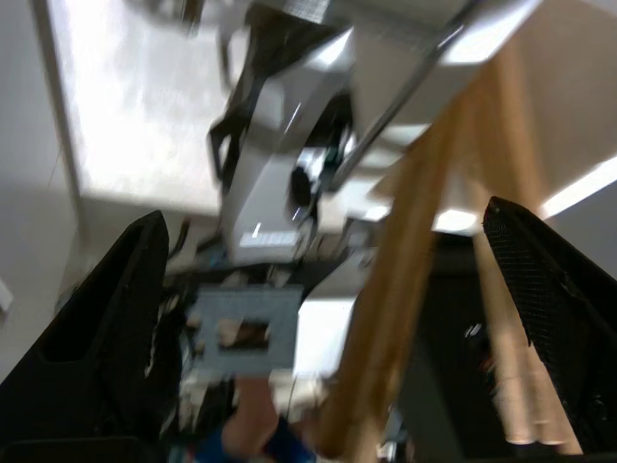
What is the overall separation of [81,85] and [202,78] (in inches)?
9.01

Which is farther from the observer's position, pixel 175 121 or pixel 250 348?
pixel 175 121

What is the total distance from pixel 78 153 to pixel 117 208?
20.6 centimetres

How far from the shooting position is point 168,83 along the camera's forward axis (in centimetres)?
78.3

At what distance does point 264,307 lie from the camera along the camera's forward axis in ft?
1.300

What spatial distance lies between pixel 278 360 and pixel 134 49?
59.5 centimetres

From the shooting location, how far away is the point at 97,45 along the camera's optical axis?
70.7cm

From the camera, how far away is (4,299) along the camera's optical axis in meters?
0.605

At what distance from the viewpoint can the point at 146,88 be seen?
78.9 centimetres

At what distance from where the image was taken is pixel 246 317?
1.334 feet

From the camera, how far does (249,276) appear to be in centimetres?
40.3

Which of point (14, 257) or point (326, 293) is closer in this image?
point (326, 293)

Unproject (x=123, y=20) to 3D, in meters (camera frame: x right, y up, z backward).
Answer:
(-0.303, 0.344, -0.672)

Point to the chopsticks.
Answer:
(399, 283)

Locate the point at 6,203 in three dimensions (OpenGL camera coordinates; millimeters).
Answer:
(-428, 39, -575)

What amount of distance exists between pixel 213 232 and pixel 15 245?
1.996 feet

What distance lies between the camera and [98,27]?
0.680m

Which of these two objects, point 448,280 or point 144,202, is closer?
point 448,280
